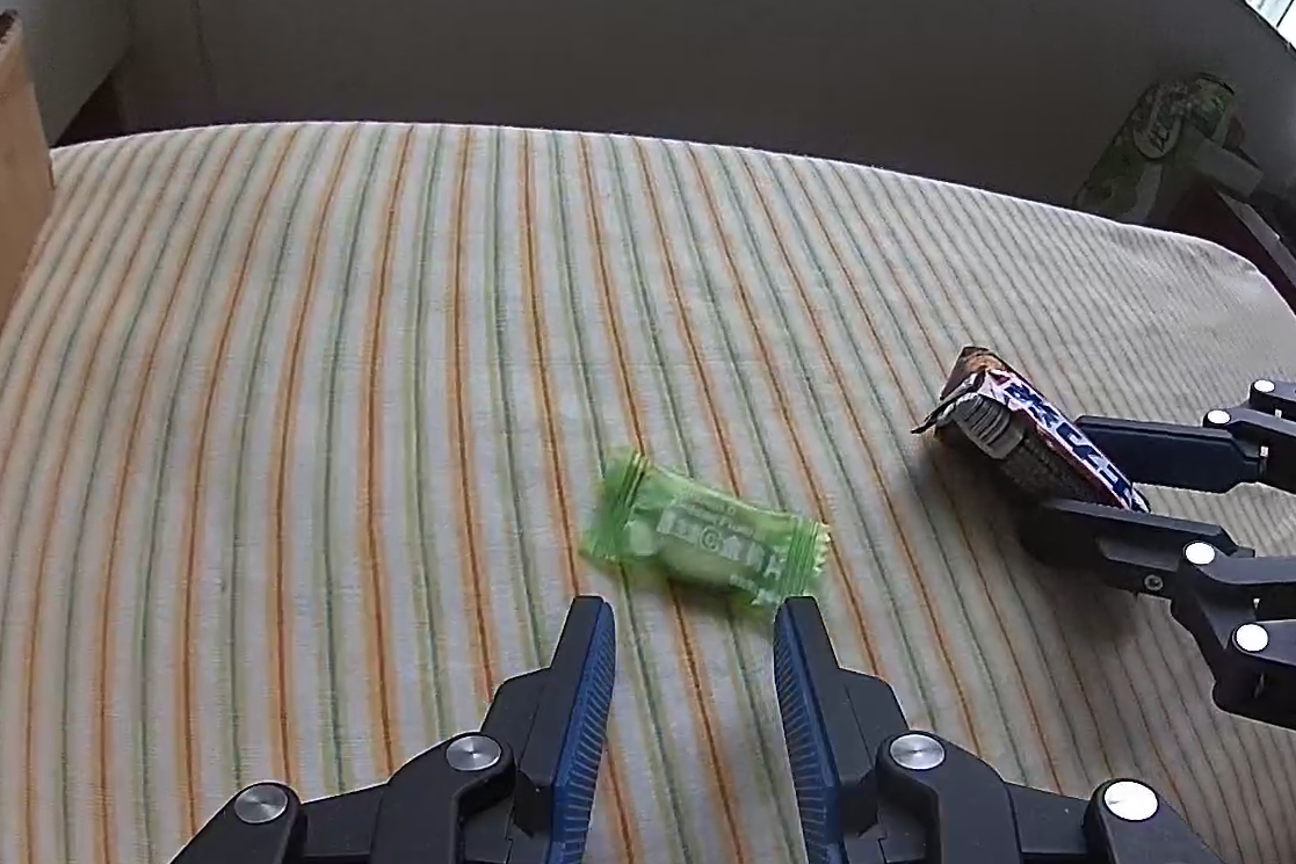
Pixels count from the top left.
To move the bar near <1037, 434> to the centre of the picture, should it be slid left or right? left
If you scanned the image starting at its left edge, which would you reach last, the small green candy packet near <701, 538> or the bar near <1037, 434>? the bar
